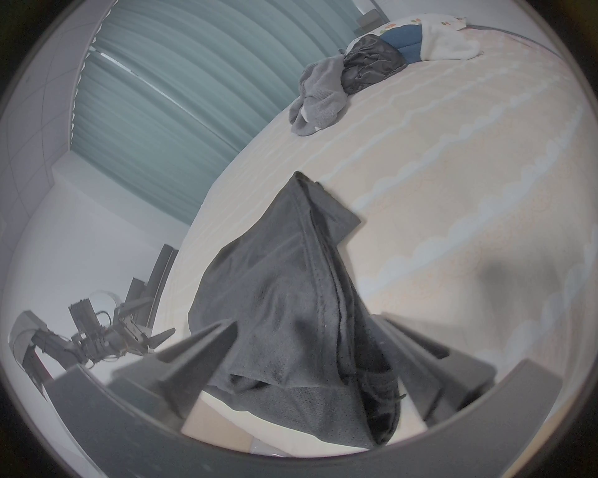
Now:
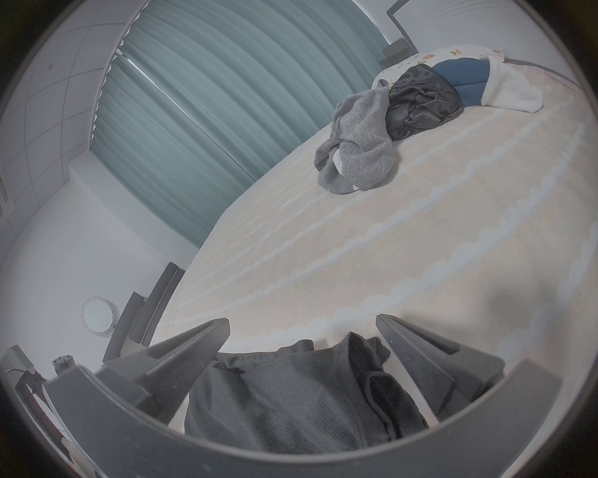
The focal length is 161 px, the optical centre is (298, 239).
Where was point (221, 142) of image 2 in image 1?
[204, 119]
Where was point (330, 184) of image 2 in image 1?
[300, 129]
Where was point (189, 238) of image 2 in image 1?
[180, 218]
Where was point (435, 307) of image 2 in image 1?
[355, 165]
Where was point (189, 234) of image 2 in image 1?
[179, 214]
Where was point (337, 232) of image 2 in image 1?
[303, 155]
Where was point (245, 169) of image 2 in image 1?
[229, 143]
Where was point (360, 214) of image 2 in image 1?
[318, 142]
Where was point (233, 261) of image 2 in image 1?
[228, 207]
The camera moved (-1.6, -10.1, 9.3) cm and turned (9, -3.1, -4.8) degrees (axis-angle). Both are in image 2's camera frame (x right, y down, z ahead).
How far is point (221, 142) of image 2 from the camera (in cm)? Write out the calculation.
Same point in image 1: (204, 119)
Lens distortion: too large to triangulate
Estimated depth ~ 129.7 cm
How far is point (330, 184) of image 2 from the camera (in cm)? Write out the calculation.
Same point in image 1: (300, 129)
Lens distortion: too large to triangulate
Estimated depth ~ 28.0 cm
